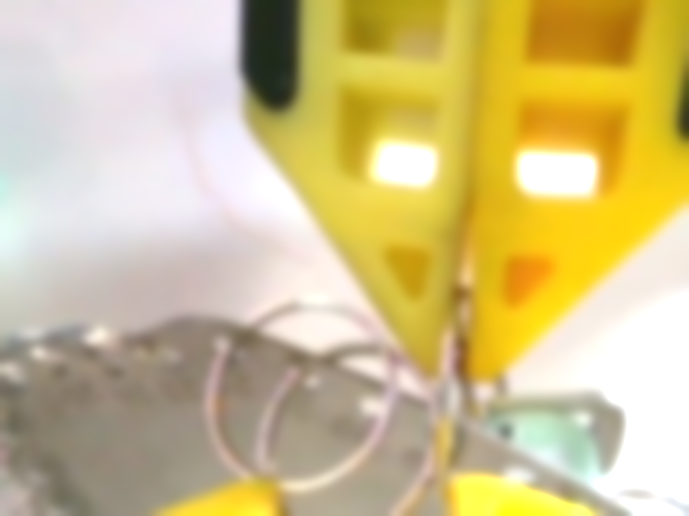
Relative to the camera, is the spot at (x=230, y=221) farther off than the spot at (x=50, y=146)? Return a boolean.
False

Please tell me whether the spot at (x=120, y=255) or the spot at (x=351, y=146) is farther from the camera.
The spot at (x=120, y=255), it's more distant.

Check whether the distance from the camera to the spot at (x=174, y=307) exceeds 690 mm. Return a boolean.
False

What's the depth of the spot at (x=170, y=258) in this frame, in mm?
Looks like 401 mm.

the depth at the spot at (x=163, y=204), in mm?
Somewhere near 430 mm.

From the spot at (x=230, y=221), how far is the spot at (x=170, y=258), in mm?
Somewhere around 35 mm.

